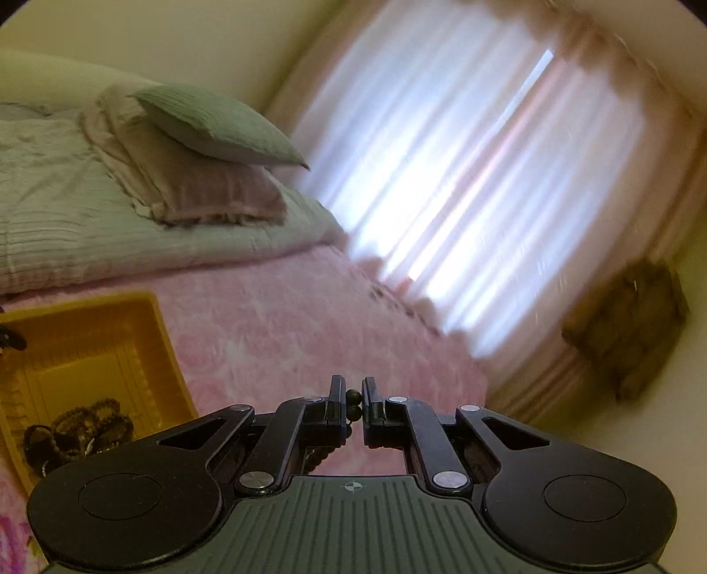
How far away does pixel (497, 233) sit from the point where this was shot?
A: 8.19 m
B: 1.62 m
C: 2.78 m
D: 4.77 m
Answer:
B: 1.62 m
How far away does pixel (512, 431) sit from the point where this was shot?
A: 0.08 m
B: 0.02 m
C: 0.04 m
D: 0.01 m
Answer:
A: 0.08 m
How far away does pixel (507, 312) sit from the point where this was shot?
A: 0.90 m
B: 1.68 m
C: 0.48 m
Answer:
B: 1.68 m
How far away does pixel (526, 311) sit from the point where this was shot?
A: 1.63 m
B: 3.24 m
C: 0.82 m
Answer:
A: 1.63 m
